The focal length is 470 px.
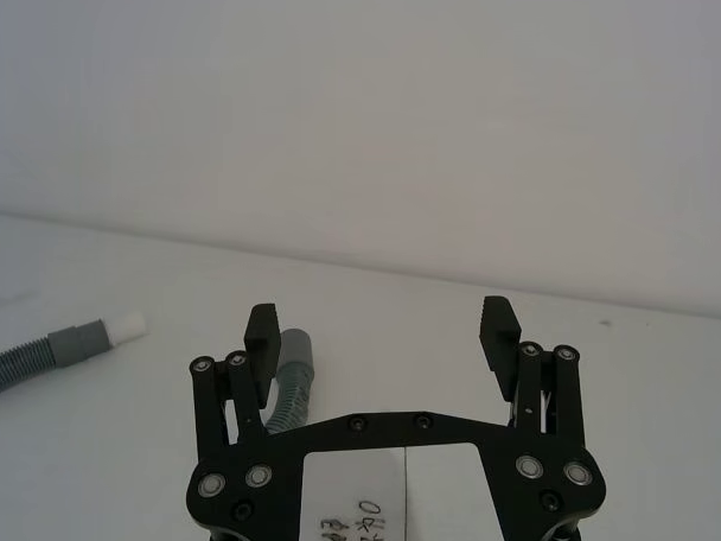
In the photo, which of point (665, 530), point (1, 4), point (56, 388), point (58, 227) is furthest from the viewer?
point (58, 227)

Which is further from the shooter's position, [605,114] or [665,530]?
[605,114]

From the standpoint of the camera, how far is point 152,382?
0.352 m

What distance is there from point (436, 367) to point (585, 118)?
9.25 inches

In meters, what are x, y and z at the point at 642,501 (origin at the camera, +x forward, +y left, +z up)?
(0.283, -0.173, -0.142)

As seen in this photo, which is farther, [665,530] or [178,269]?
[178,269]

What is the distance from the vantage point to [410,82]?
39.0 centimetres

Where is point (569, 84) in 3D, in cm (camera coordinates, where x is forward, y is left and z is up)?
(36.4, -16.6, 14.7)

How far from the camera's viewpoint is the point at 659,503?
282mm

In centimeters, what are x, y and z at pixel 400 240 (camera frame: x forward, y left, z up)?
(46.8, -4.0, 3.0)

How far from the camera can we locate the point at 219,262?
49.5 cm

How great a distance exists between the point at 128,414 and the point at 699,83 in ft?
1.594

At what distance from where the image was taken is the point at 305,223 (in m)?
0.491

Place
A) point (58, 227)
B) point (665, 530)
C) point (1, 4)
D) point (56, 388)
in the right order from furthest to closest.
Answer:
point (58, 227) > point (1, 4) > point (56, 388) > point (665, 530)

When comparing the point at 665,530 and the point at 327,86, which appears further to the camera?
the point at 327,86

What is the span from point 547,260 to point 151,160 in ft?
1.403

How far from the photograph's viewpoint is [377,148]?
1.401 feet

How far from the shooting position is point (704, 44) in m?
0.336

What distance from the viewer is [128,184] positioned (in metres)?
0.534

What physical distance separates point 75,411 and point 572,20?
18.12 inches

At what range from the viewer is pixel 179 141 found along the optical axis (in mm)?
485

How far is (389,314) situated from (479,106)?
0.197 metres
